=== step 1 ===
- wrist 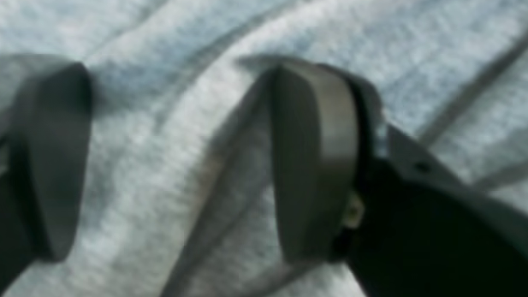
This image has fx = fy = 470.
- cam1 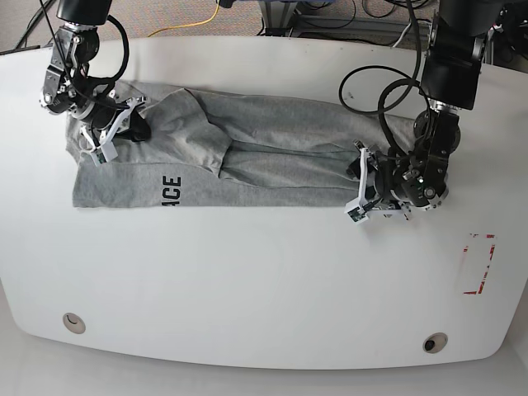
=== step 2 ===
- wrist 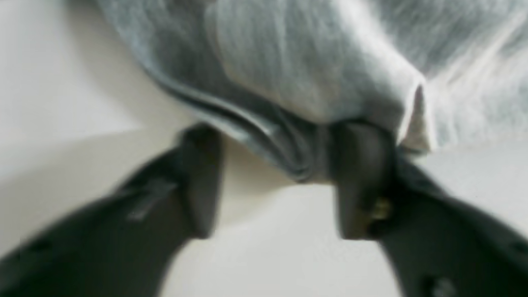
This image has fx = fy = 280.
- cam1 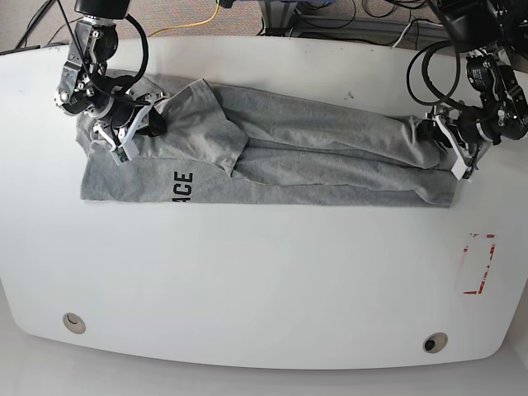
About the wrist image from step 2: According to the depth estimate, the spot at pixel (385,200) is 0.081 m from the camera.
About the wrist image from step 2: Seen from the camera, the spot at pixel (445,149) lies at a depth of 0.135 m.
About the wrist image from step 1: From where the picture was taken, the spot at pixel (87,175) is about 0.102 m away.
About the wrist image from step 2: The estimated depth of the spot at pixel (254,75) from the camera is 0.094 m.
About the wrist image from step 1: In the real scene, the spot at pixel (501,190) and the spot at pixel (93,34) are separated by 0.100 m, point to point.
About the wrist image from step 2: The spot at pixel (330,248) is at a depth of 0.137 m.
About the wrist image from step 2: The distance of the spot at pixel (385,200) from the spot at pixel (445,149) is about 0.080 m.
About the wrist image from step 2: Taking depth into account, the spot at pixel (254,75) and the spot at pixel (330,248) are 0.094 m apart.
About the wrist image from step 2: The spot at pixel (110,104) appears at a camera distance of 0.105 m.
